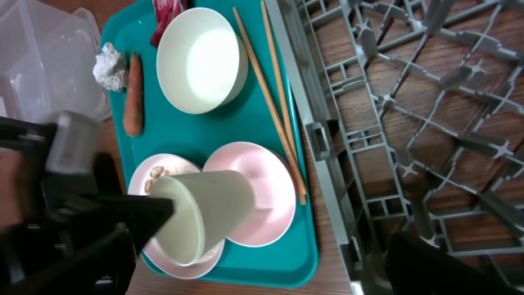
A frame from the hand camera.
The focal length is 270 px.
- Q: lateral offset of the tray at [182, 134] from the end effector's fingertips. Round it.
- left: 4in
- How far off are the gripper fingertips from the carrot at [133, 113]? Round it.
- 14in
- Along the gripper's forward direction, how far do the fingertips have left to the tray at [182, 134]? Round it.
- 11in
